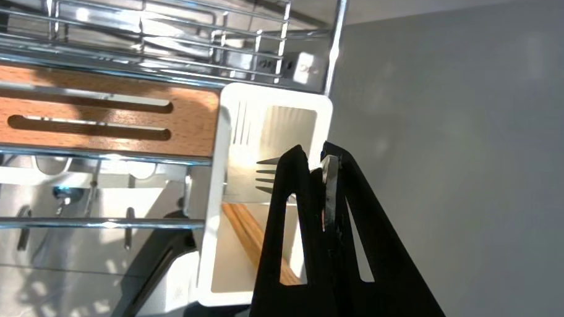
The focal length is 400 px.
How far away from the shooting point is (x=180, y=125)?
0.265 metres

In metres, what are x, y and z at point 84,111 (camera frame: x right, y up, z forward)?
(-0.119, 0.028, 0.243)

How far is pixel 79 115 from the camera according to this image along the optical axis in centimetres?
24.2

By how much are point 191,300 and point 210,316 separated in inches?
1.81

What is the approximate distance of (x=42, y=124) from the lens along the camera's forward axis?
24.1cm

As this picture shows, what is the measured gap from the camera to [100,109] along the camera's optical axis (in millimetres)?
245

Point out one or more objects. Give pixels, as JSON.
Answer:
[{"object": "white caddy", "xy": [225, 138]}, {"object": "silver utensil", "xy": [329, 182]}, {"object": "slotted wooden strip", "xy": [52, 114]}]

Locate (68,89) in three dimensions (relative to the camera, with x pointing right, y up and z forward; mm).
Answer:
(-124, 40, 235)

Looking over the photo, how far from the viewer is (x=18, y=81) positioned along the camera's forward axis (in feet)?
0.743

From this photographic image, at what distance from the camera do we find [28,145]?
23.9 centimetres

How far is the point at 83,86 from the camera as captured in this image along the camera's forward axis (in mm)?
237

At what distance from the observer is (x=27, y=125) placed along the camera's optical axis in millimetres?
238
